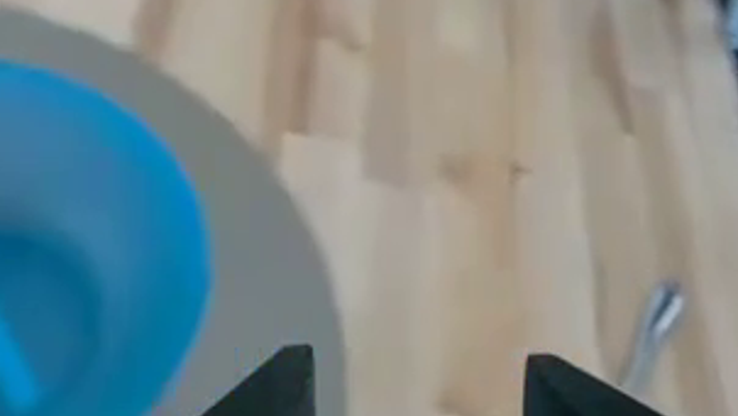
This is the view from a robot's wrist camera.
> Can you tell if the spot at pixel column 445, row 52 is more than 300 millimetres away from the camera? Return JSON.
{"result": true}
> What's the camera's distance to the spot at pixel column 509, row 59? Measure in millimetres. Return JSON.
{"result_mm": 490}
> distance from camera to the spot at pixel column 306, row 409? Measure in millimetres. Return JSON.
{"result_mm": 88}
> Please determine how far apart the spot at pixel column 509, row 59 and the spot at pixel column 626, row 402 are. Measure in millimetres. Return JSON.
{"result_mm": 420}
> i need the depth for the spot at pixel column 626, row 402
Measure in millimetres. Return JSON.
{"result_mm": 89}
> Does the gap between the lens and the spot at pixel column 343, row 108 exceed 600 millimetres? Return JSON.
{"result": false}
